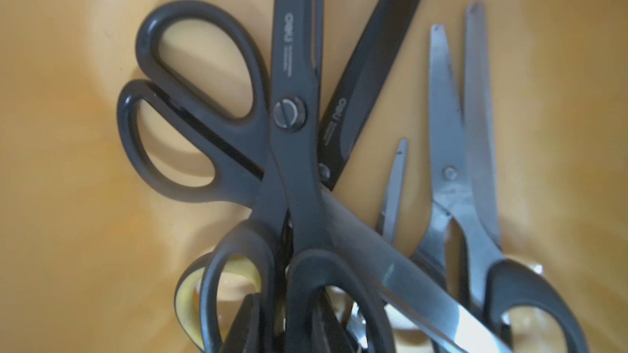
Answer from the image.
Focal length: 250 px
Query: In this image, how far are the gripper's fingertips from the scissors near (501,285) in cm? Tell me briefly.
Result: The fingertips are 7.0 centimeters from the scissors near (501,285).
